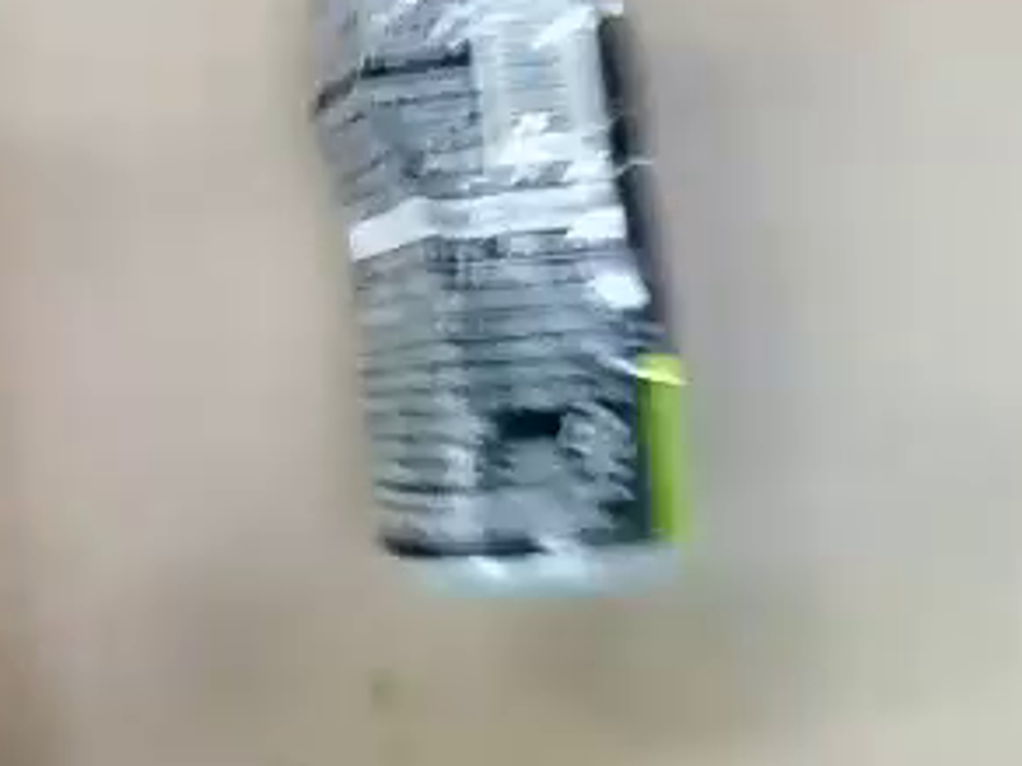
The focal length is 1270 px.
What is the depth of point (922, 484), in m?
0.246
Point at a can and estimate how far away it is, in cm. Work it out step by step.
Location: (474, 124)
Endpoints: (349, 257), (650, 210)
Apparent span = √((650 − 349)² + (257 − 210)²) = 305 px
Real span ≈ 5.0 cm
Distance from the camera = focal length × real span ÷ apparent span = 1270 × 5.0 ÷ 305 = 20.8 cm
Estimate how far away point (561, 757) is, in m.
0.250
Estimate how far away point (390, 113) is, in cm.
18.9
